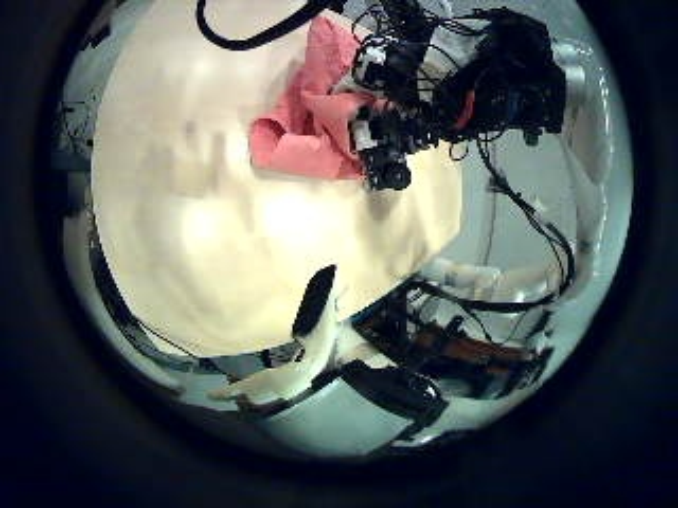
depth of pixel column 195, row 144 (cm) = 16.2
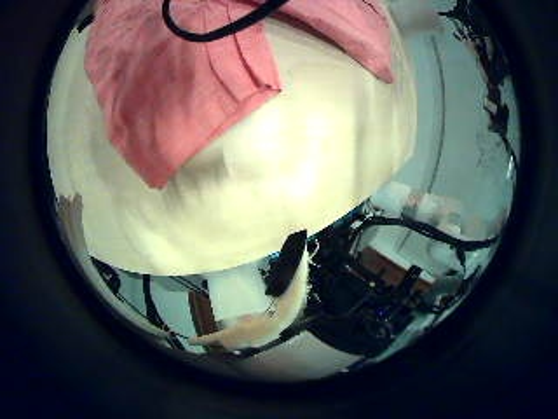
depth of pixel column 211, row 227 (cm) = 11.5
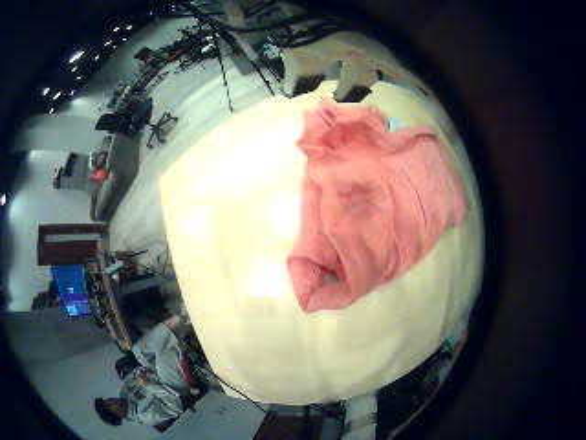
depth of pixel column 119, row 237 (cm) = 232.6
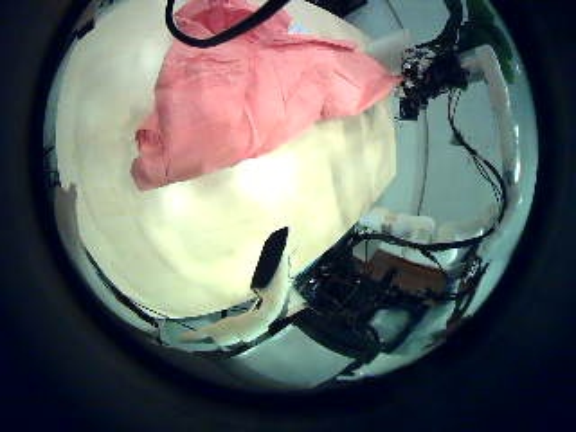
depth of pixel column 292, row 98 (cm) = 21.3
